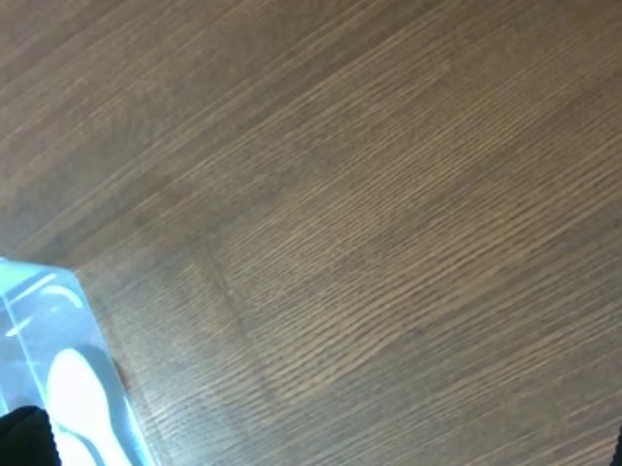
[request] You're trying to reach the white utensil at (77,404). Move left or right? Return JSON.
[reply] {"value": "left"}
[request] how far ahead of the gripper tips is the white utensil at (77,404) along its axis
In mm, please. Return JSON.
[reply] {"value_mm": 182}
